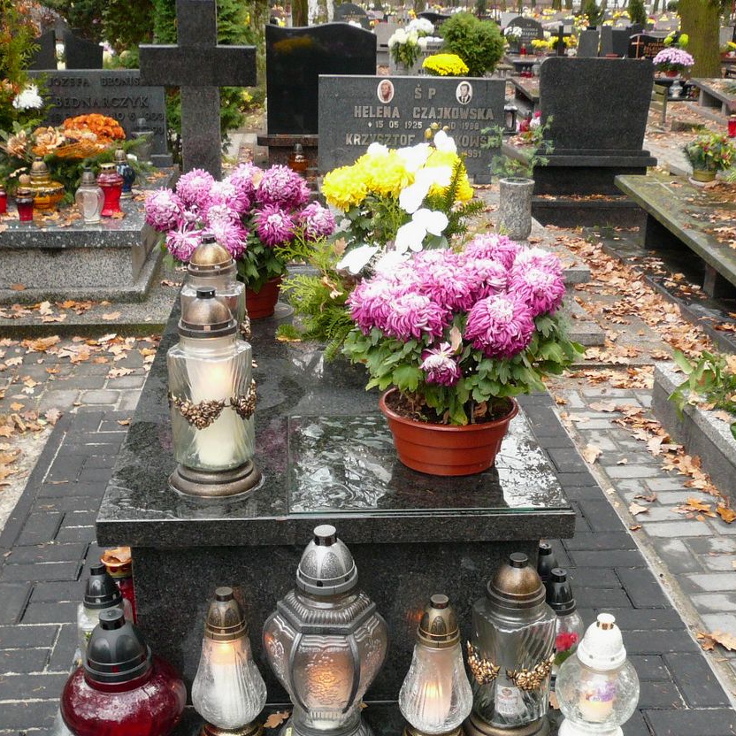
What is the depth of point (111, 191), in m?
5.067
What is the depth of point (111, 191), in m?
5.067
